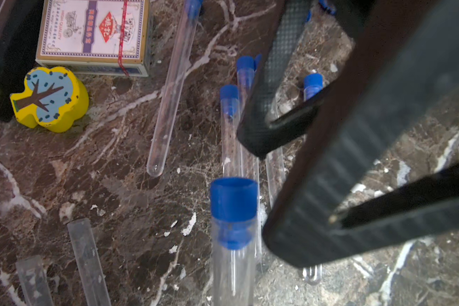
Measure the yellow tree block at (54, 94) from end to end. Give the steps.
Actual size ≈ 5.7 cm
Edge pixels: (30, 128), (72, 72)
Size in pixels = √((72 − 30)² + (128 − 72)²) = 70 px
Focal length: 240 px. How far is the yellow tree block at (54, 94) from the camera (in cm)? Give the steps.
Distance = focal length × actual size ÷ size in pixels = 240 × 5.7 ÷ 70 = 19.5 cm
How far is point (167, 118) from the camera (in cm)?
20.3
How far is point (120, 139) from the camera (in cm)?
20.5
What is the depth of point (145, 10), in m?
0.201
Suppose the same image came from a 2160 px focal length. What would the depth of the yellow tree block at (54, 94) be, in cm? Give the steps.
Distance = focal length × actual size ÷ size in pixels = 2160 × 5.7 ÷ 70 = 175.9 cm
